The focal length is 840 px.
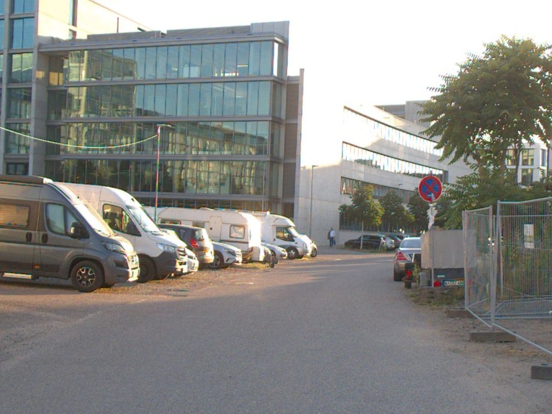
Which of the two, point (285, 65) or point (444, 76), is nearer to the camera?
point (444, 76)

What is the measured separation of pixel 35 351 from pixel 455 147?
1311cm

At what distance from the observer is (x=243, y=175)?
253 feet

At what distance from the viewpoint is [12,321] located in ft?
43.5

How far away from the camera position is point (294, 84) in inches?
3055

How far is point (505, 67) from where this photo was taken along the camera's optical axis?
19.8 metres

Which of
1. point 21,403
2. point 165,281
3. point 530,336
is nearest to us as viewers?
point 21,403

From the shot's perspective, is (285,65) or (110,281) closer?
(110,281)

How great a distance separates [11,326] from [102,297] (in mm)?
5618

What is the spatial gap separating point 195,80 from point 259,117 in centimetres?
768

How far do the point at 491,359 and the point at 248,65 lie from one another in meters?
68.7

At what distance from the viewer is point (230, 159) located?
7765 cm

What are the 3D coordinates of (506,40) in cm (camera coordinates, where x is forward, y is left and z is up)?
(2160, -598, 411)

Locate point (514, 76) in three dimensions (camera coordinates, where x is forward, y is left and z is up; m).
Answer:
(20.35, -5.83, 3.03)

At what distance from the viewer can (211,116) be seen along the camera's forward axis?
259ft

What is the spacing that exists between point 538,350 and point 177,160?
7055 centimetres

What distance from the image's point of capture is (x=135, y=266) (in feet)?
69.0

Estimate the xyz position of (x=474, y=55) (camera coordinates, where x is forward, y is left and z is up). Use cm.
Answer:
(2090, -496, 362)

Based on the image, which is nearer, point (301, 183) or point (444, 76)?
point (444, 76)

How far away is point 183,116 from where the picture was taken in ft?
263

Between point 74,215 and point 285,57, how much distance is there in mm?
59672

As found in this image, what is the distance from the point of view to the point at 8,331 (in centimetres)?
1216

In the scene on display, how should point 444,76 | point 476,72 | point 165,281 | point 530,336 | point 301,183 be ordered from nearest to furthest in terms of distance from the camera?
point 530,336 → point 476,72 → point 444,76 → point 165,281 → point 301,183
